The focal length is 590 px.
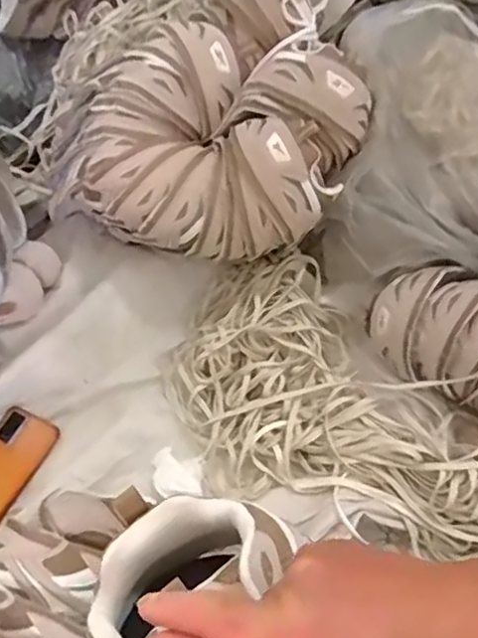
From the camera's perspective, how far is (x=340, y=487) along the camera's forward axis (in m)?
0.68

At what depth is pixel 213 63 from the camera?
75.1 cm

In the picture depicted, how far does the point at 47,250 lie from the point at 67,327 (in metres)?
0.12

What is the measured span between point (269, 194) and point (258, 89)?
13.4 centimetres

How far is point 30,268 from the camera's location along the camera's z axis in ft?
2.68

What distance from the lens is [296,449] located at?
2.368 feet

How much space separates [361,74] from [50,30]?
1.778ft

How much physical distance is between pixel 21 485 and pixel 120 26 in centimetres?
69.3

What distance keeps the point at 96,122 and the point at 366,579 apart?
68.3 centimetres

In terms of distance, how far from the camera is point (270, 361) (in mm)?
744

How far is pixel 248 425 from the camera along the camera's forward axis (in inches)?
28.76

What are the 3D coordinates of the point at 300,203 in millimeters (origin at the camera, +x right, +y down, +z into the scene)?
(73, -136, 705)

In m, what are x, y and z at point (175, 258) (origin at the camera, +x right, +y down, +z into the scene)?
(-0.092, -0.086, 0.854)

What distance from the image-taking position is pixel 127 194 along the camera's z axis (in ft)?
2.45

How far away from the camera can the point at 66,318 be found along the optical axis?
0.81m

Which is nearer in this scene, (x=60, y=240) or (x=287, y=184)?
(x=287, y=184)

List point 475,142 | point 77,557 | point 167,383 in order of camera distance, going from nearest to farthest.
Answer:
point 77,557, point 475,142, point 167,383

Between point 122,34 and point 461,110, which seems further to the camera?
point 122,34

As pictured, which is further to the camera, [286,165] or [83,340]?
[83,340]

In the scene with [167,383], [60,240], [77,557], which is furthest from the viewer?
[60,240]

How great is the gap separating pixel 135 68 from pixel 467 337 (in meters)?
0.52

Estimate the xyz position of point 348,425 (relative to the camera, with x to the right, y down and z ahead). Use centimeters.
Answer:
(13.5, 13.2, 72.5)

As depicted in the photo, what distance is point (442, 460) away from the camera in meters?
0.68
